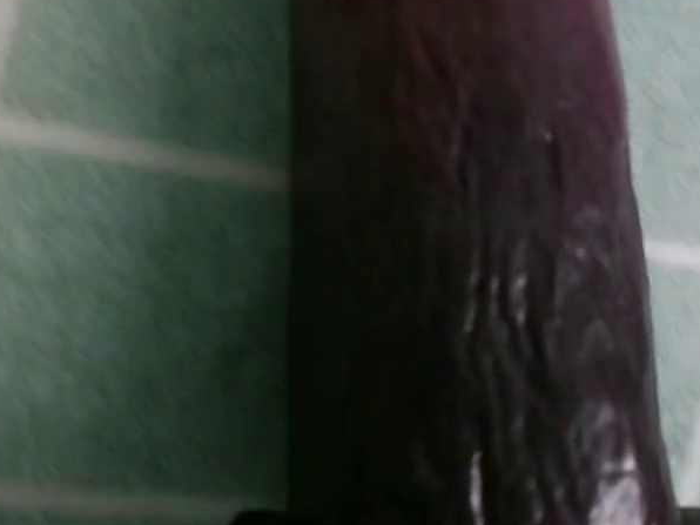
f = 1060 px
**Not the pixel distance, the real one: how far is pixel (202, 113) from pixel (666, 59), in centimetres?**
About 6.0cm, straight-line.

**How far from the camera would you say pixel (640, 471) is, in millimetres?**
It's roughly 94mm from the lens.

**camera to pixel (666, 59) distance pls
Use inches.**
Roughly 5.4in from the viewpoint.

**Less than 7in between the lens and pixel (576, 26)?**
Yep.

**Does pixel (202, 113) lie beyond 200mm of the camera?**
Nope.

